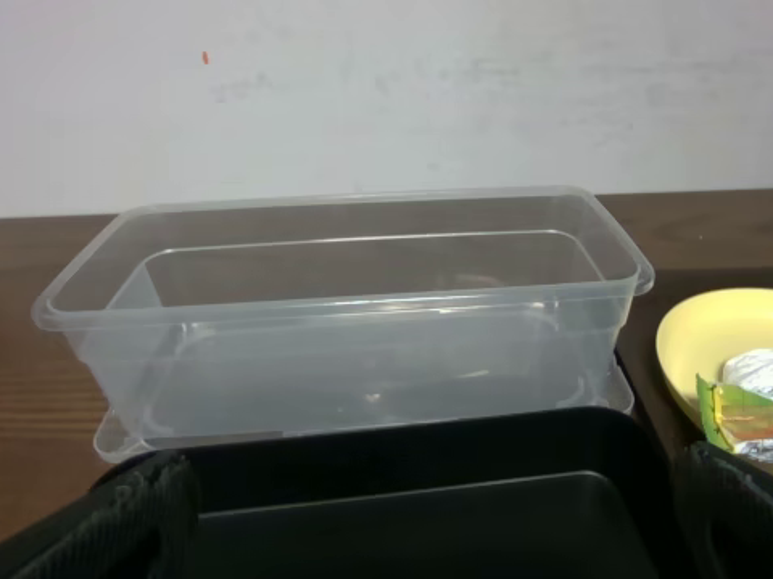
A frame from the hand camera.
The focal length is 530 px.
In the pointing direction, the distance still to close between the jaws and the plate at [725, 322] is 264mm.
Horizontally, the plate at [725, 322] is offset from the gripper to the right.
